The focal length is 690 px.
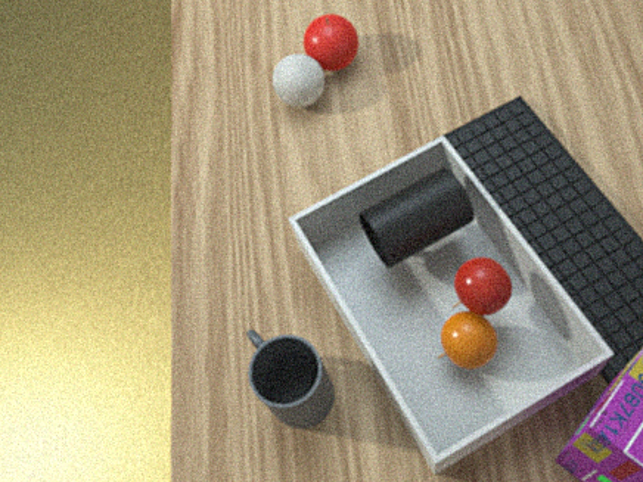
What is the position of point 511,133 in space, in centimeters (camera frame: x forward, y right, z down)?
(83.3, 23.3, -13.2)

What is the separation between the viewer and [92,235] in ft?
5.56

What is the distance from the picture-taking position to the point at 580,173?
2.616 feet

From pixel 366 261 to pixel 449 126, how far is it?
0.21 m

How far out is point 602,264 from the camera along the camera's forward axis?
2.429 feet

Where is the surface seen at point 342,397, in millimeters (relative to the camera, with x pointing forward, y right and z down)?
(735, 23, 168)

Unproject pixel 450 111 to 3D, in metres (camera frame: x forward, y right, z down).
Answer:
(0.879, 0.167, -0.167)

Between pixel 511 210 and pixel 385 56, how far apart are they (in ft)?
0.96

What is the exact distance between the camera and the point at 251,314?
31.22 inches

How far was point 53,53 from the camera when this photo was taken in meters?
1.98

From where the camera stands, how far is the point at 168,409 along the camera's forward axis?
147.2cm

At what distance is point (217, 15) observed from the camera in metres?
1.01

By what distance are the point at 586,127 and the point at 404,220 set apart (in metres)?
0.30

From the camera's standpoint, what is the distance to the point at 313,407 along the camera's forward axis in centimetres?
67.2

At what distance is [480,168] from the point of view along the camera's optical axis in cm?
81.9
